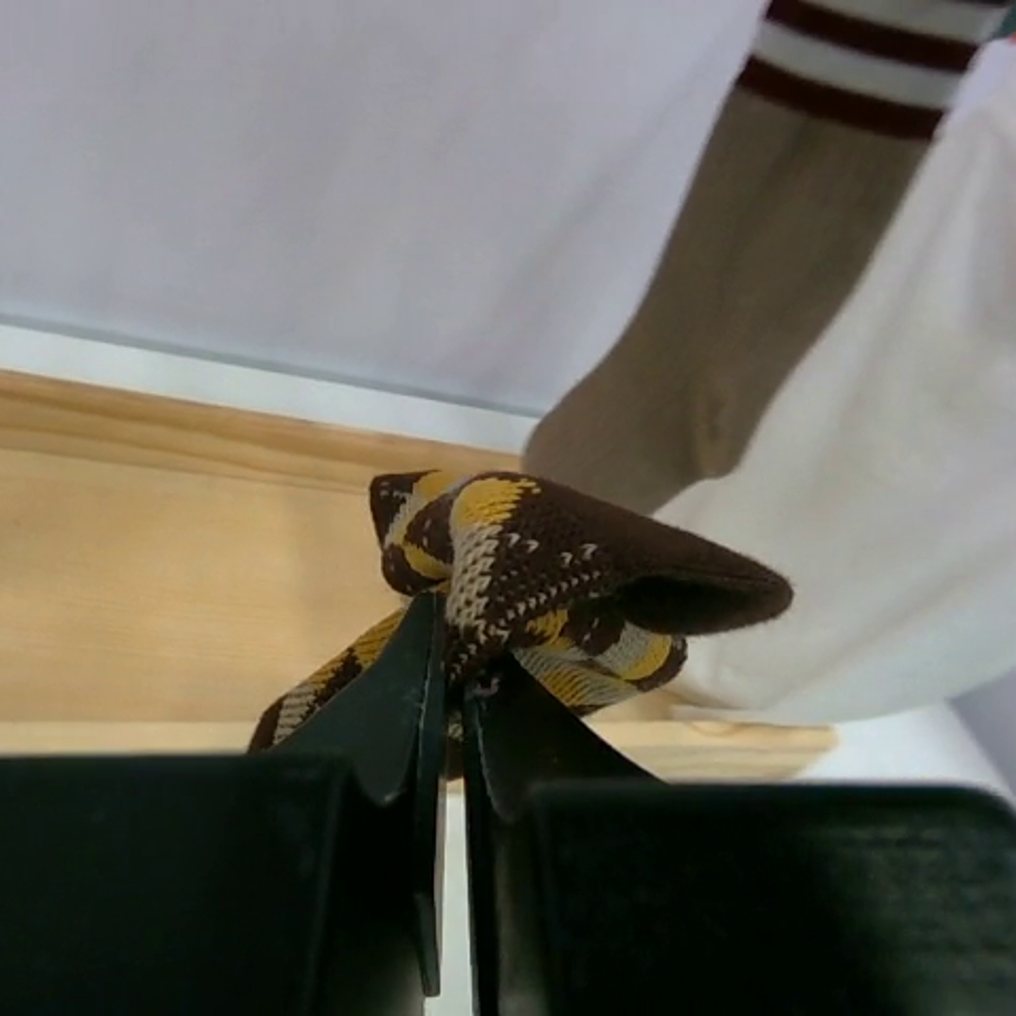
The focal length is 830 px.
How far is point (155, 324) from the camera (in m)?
0.630
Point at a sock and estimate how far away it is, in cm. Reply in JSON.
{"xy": [841, 96], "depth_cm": 28.1}
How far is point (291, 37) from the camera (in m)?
0.507
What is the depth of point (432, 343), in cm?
70.9
